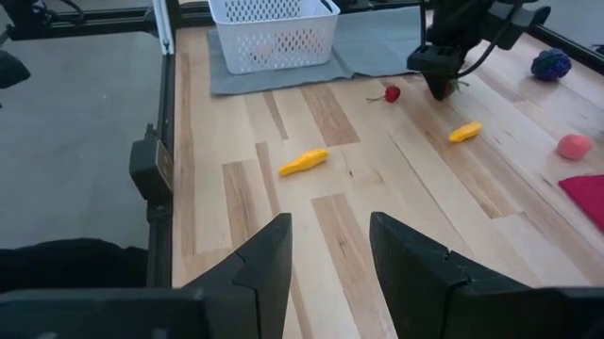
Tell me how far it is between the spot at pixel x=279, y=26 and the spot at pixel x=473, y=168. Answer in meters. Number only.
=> 0.327
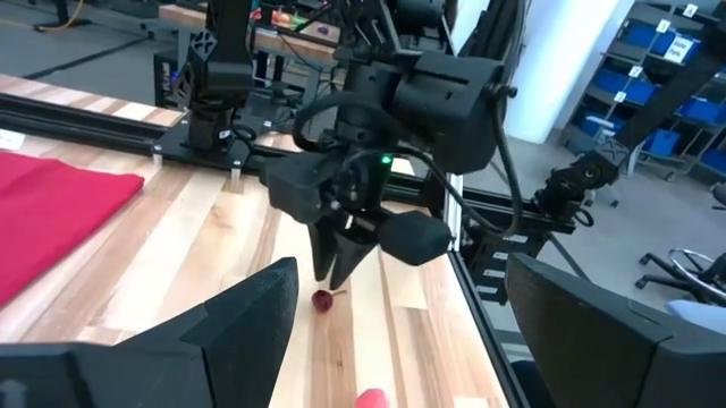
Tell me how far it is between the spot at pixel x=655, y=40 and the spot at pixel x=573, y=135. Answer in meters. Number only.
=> 1.262
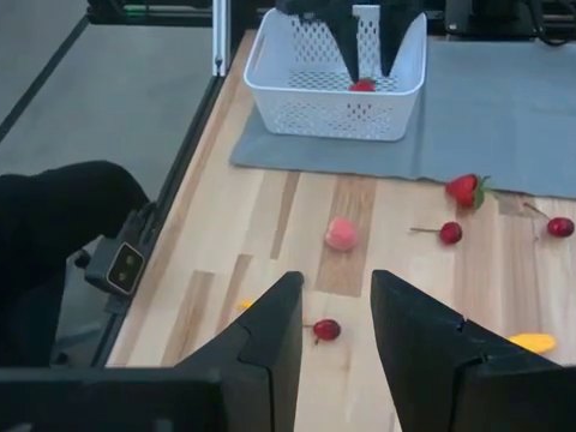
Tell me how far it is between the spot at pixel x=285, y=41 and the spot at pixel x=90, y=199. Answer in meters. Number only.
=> 0.559
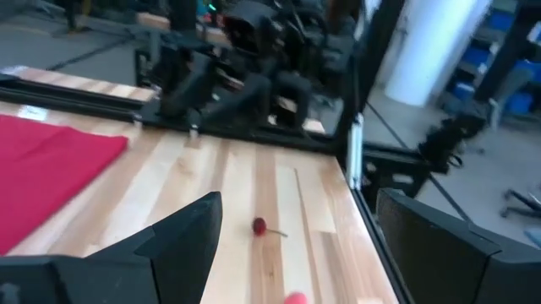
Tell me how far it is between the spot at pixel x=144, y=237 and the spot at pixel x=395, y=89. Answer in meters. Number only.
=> 5.164
